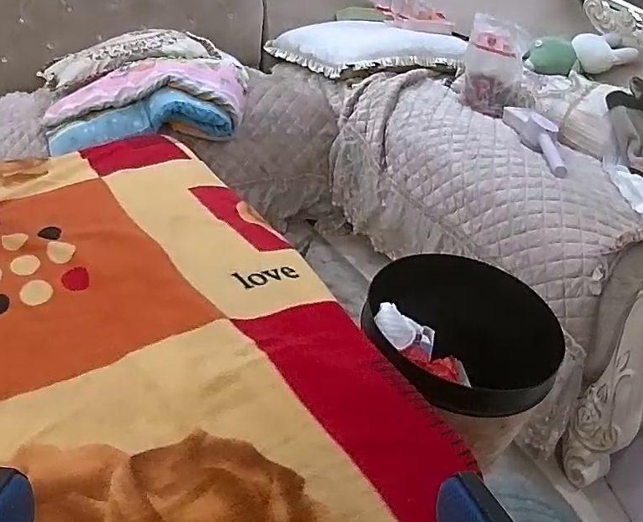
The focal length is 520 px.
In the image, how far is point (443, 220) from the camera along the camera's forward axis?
3.636 feet

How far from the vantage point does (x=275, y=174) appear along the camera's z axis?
1365 mm

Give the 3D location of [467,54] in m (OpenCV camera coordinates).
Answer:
(0.420, -0.581, 1.326)

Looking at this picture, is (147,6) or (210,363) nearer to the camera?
(210,363)

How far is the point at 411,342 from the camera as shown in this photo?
1.521 ft

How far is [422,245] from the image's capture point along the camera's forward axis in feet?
3.902

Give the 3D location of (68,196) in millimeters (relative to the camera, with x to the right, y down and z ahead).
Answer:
(-301, -86, 568)

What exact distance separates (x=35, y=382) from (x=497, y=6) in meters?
1.915

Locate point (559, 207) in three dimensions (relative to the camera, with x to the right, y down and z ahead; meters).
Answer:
(0.451, -0.113, 0.898)

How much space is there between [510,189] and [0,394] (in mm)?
922

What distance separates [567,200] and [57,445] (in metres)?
0.931

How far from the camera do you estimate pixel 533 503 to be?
2.656 feet

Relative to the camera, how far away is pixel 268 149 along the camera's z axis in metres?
1.317

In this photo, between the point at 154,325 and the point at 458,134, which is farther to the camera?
the point at 458,134

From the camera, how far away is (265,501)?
0.887 ft

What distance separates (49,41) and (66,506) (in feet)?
5.288

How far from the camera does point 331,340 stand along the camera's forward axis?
1.297 feet

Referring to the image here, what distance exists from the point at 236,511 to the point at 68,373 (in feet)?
0.558

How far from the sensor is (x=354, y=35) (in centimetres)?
163.9

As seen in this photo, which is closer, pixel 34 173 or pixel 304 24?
pixel 34 173

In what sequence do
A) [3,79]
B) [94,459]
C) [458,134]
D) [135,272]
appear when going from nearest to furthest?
[94,459], [135,272], [458,134], [3,79]

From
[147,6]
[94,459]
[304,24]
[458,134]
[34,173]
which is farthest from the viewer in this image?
[304,24]

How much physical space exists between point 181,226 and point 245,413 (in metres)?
0.256
